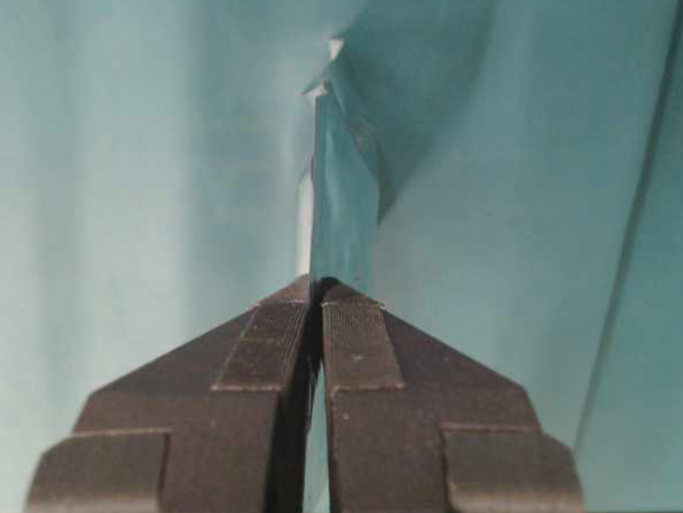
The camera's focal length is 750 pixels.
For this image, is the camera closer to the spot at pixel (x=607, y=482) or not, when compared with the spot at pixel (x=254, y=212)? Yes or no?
no

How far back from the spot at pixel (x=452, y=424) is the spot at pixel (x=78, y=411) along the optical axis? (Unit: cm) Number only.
26.0

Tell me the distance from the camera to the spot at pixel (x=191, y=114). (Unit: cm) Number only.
29.2

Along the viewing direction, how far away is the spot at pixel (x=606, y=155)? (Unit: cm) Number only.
30.3

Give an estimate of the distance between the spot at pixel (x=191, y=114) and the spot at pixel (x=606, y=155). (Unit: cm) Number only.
16.7

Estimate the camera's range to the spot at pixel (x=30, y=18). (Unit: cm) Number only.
27.7

